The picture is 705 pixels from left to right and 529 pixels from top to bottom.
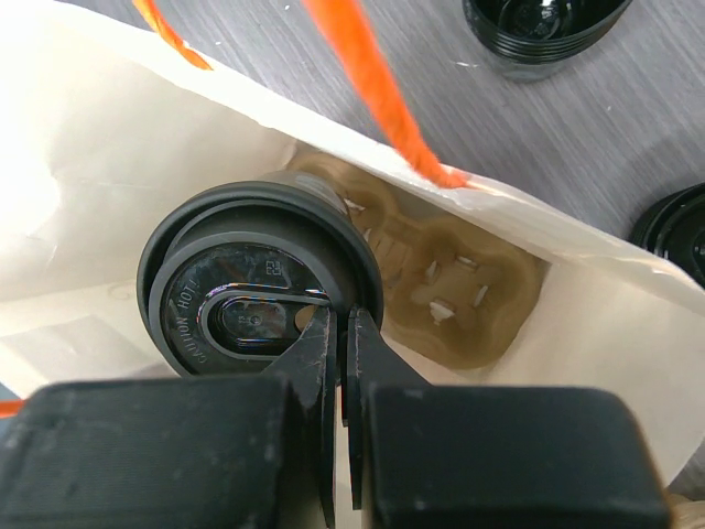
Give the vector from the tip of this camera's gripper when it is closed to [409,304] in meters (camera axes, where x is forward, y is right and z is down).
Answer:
(0.196, 0.047, 0.015)

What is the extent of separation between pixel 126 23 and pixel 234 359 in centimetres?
42.3

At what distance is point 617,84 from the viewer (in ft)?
1.01

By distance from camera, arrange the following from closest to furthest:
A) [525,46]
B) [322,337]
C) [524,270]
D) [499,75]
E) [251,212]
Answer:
[322,337] < [251,212] < [525,46] < [524,270] < [499,75]

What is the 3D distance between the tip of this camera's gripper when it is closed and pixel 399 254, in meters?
0.19

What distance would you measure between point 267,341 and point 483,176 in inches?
9.96

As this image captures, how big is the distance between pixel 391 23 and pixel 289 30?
3.57 inches

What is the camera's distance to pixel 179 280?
5.35 inches

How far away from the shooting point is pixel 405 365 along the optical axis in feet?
0.30

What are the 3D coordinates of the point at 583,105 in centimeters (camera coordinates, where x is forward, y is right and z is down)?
(31.6, 16.9, -11.7)

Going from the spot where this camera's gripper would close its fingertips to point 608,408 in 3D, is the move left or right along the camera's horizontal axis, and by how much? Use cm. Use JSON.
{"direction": "right", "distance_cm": 2.3}

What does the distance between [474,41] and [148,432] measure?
0.37 meters

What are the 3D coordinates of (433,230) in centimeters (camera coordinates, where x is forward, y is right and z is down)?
(32.5, 6.0, -2.5)

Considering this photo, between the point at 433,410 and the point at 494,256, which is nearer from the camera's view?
the point at 433,410

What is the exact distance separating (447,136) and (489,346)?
16.8 cm

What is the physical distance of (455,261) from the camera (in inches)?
14.05

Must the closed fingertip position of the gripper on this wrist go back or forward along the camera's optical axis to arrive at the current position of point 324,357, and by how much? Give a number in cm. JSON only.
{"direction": "back", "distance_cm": 5.4}

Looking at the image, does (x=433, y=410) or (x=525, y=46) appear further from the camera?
(x=525, y=46)

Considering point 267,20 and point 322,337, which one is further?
point 267,20

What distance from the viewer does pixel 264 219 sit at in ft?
0.43

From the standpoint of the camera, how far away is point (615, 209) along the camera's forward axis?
0.32 meters

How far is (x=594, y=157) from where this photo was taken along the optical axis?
0.32 meters

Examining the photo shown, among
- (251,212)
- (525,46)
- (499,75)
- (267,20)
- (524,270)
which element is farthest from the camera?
(267,20)

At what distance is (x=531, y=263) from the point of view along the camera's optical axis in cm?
30.8

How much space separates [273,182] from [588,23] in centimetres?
21.4

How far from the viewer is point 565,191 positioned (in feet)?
1.07

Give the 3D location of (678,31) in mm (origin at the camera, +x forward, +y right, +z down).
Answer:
(294, 223, -160)
